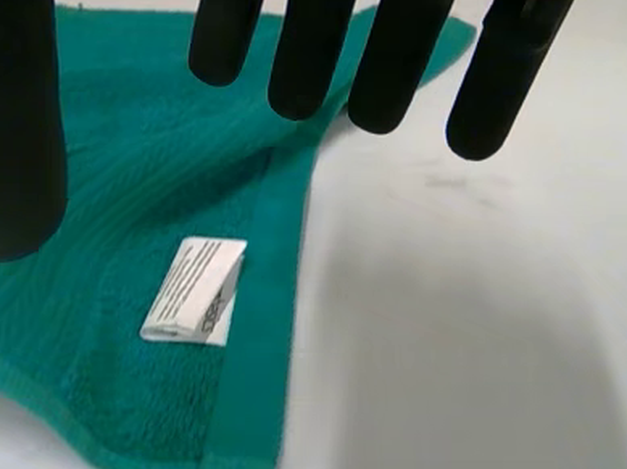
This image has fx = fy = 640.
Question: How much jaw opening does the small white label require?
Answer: That'd be about 0.025 meters.

